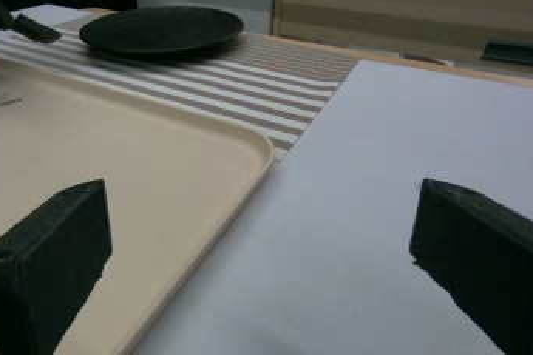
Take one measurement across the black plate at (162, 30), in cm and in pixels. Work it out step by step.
True size ≈ 20.2 cm
Edge pixels: (81, 37), (242, 23)
Size in pixels = √((242 − 81)² + (37 − 23)²) = 162 px
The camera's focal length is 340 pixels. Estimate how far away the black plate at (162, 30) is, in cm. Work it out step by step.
Depth = focal length × true size ÷ size in pixels = 340 × 20.2 ÷ 162 = 42.4 cm
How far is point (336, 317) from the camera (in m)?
0.148
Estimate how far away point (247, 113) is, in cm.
29.4
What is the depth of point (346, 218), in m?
0.196
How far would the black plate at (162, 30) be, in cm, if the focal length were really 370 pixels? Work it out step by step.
Depth = focal length × true size ÷ size in pixels = 370 × 20.2 ÷ 162 = 46.1 cm
